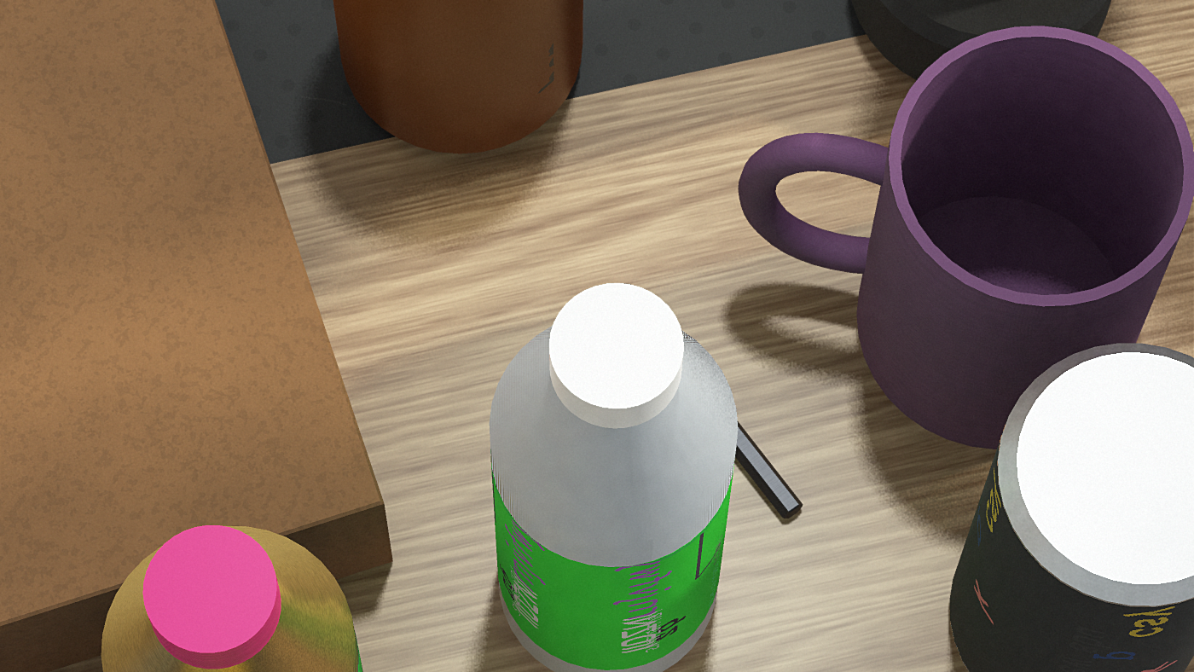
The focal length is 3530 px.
(1) whats closer to the camera the bottle seen at (611, 485) or the mug seen at (1007, 203)
Solution: bottle
(2) What distance is the spot at (802, 129) from the camera at, in cm?
Solution: 99.9
(3) Say the depth of the spot at (245, 246). Answer in cm.
Solution: 93.0
(4) Now find how far the bottle seen at (611, 485) is from the mug seen at (1007, 203). Answer in cm.
Solution: 21.8
(5) what is distance of the spot at (115, 464) to the camera
Answer in cm.
Solution: 90.8
(6) Estimate how far from the lens the spot at (1114, 222) is. Answer in cm.
Solution: 96.0
